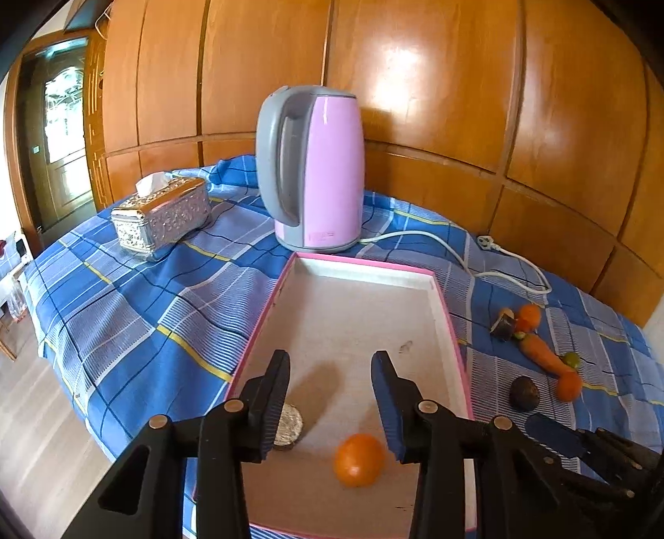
Looking at this photo, what's the depth of the spot at pixel (x=454, y=224)? Reply in plain English.
Answer: From where the picture was taken, the spot at pixel (x=454, y=224) is about 489 millimetres away.
From the camera, how far is the pink-rimmed tray at (x=451, y=332)? Reply in plain English.
Answer: From the viewpoint of this photo, the pink-rimmed tray at (x=451, y=332) is 234 millimetres away.
Please identify which of the spot at pixel (x=282, y=261) and the spot at pixel (x=259, y=184) is nearest the camera. Reply in plain English.
Answer: Of the spot at pixel (x=282, y=261) and the spot at pixel (x=259, y=184), the one in front from the camera's view is the spot at pixel (x=259, y=184).
